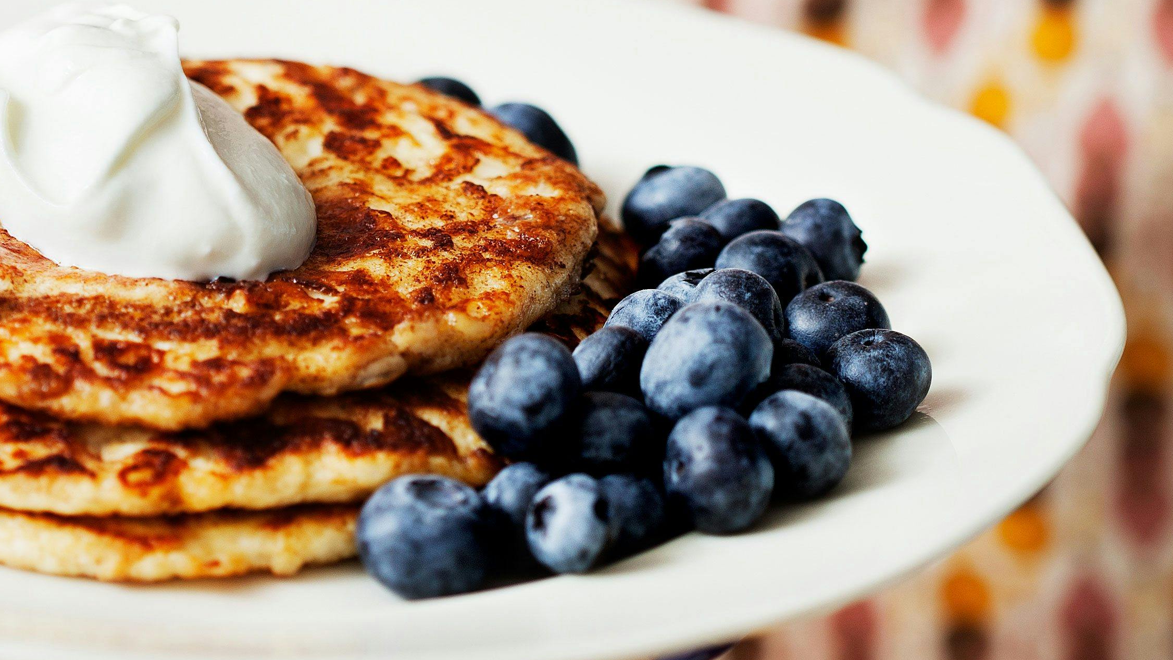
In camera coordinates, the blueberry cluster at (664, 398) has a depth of 11 in.
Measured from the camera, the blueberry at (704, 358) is 11 in away.
